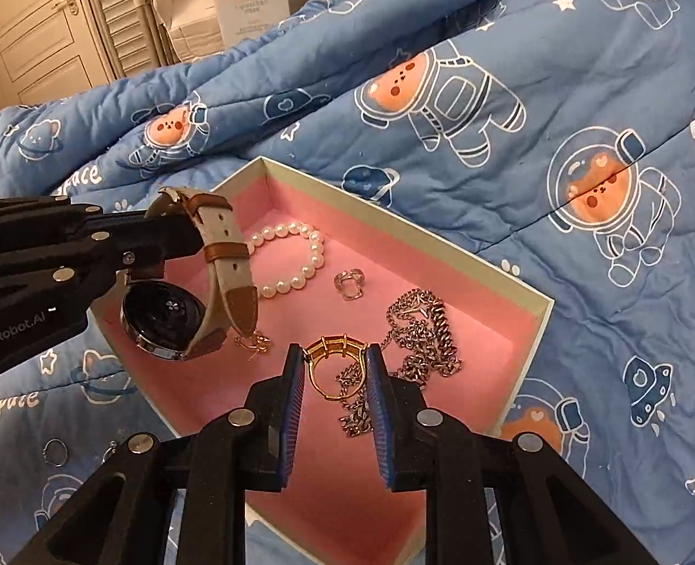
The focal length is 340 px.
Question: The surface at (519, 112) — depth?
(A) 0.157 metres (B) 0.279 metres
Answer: (A) 0.157 metres

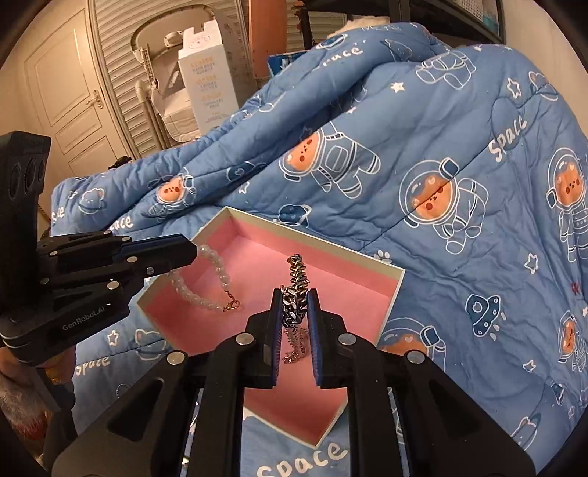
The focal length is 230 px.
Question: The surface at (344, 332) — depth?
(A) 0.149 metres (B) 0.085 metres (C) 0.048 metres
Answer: (B) 0.085 metres

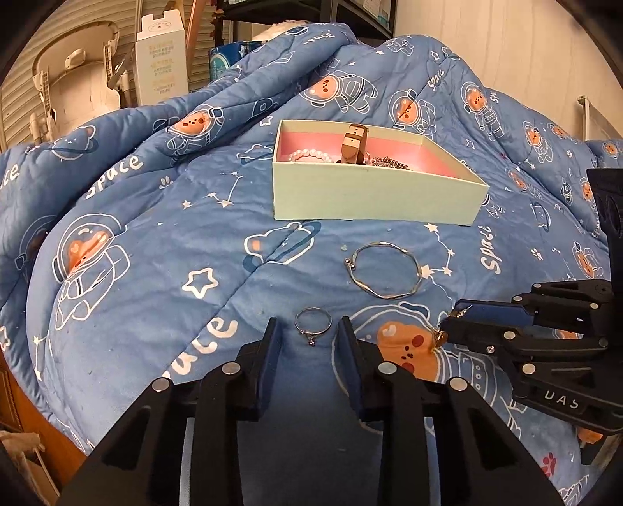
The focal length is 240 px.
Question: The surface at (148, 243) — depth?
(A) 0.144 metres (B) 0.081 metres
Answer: (A) 0.144 metres

